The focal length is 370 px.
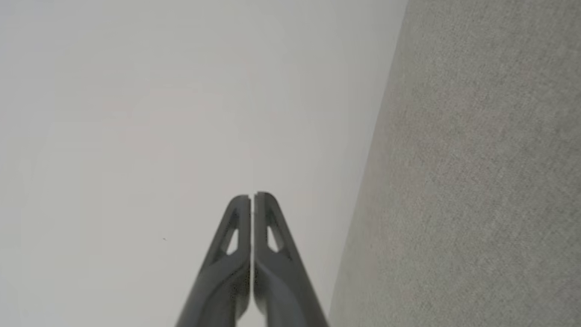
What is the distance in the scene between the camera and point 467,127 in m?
0.225

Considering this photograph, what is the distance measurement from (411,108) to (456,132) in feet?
0.217

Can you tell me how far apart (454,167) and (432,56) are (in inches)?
3.27

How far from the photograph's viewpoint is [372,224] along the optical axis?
14.73 inches

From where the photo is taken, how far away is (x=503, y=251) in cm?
19.5

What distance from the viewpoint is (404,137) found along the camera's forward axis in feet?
0.998

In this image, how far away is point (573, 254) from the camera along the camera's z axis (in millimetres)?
159

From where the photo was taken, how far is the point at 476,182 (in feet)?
0.711

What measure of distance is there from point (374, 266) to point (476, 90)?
0.200 metres

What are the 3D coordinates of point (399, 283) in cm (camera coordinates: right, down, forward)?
(8.6, 9.6, 30.3)

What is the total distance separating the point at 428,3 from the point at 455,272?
0.610 ft

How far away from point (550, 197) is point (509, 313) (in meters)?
0.062

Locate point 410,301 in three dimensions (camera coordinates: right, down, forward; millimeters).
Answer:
(89, 103, 284)

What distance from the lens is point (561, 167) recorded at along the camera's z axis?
0.165 metres

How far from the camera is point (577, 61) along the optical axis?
0.521ft

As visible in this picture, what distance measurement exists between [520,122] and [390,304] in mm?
191

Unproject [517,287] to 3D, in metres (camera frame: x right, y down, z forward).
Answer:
(0.108, 0.059, 0.186)

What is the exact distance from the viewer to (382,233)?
1.127ft
